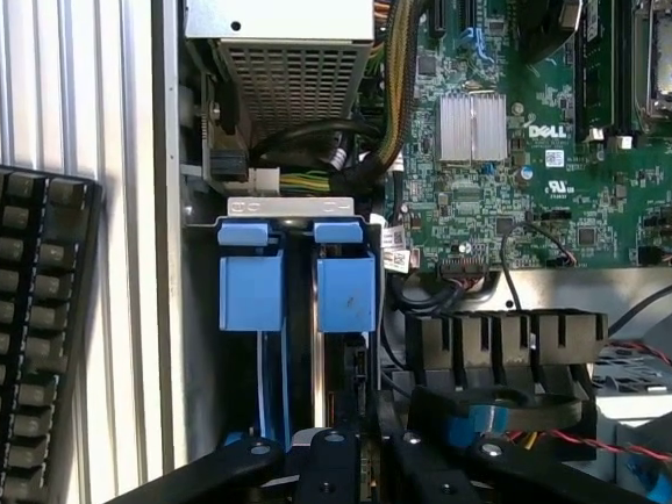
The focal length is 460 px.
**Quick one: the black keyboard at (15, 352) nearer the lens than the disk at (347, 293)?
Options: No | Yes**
No

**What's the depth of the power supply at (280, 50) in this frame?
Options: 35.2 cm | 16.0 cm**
16.0 cm

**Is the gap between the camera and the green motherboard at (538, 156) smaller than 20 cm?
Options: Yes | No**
No

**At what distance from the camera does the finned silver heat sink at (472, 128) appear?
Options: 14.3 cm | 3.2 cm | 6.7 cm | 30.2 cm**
30.2 cm

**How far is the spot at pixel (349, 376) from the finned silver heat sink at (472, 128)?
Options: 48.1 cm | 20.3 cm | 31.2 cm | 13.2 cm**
20.3 cm

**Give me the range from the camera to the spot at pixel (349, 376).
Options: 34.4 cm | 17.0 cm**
17.0 cm

